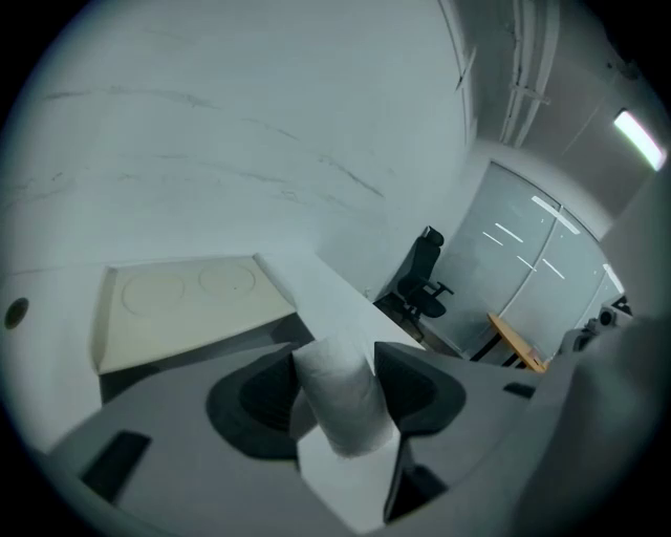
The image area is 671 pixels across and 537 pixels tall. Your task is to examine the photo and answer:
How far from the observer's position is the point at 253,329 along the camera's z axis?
16.1 centimetres

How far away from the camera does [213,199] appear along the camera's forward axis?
0.236 m

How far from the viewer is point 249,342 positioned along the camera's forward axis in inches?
7.31

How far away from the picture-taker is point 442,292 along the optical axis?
174.4 centimetres

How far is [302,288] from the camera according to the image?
35.2 centimetres

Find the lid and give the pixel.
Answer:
(189, 303)

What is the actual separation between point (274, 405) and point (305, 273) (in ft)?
1.166

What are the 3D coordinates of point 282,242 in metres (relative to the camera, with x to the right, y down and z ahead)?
(-0.150, -0.069, 0.419)

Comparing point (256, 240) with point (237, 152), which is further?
point (256, 240)

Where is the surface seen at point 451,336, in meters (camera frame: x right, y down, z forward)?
(1.491, 0.896, 1.697)

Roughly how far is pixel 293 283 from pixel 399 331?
289mm

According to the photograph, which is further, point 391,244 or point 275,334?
point 391,244

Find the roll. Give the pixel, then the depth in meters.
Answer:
(340, 400), 0.073 meters

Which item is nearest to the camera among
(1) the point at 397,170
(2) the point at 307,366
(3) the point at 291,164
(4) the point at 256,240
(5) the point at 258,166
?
(2) the point at 307,366

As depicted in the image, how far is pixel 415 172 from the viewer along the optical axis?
2.274 feet

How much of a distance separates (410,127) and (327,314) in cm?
73.6

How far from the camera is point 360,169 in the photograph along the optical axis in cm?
44.8

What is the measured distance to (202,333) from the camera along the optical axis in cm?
12.0

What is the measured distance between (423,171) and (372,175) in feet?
1.586
